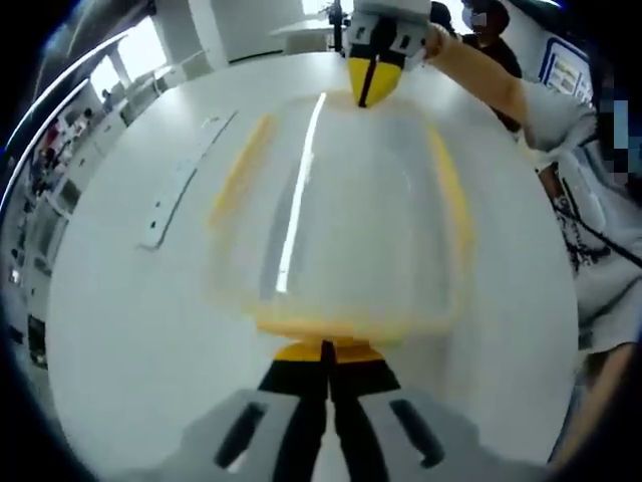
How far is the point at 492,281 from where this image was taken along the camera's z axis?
0.507 feet

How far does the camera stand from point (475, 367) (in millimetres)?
122

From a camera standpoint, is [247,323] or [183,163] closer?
[247,323]

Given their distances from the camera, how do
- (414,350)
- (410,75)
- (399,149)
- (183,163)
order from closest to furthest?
1. (414,350)
2. (399,149)
3. (183,163)
4. (410,75)

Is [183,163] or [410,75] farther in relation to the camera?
[410,75]

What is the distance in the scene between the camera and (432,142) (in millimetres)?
245

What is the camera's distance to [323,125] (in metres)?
0.269

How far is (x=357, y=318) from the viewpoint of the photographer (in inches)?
6.01

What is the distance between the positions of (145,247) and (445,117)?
19.54 inches

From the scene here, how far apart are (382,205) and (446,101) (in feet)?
1.114

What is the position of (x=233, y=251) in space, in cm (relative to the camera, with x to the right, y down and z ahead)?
(-8.6, 1.0, 18.5)

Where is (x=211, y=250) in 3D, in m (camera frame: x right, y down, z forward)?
(-0.112, 0.010, 0.187)

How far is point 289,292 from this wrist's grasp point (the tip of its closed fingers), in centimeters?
4.9

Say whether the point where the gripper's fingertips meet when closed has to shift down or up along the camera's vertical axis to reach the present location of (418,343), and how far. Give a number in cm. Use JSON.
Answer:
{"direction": "down", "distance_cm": 3.0}

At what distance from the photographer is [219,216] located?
0.205m

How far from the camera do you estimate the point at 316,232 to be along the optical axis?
189mm

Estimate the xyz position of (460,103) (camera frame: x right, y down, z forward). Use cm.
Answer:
(29.4, -29.7, 31.6)

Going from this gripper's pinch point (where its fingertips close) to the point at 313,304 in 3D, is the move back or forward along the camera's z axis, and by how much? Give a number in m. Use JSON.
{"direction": "forward", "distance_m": 0.035}

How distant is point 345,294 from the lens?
0.162 meters

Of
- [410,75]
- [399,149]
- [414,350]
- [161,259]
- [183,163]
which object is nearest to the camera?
[414,350]

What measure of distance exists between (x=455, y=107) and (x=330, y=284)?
42.2cm

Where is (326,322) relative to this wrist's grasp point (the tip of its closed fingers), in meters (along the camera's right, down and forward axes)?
(0.003, 0.012, 0.029)

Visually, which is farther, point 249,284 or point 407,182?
point 407,182

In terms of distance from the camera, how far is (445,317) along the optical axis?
0.146m

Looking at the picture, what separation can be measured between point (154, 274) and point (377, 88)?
28.3 centimetres

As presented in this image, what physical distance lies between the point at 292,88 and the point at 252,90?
102 millimetres

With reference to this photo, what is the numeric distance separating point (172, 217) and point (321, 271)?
199 mm
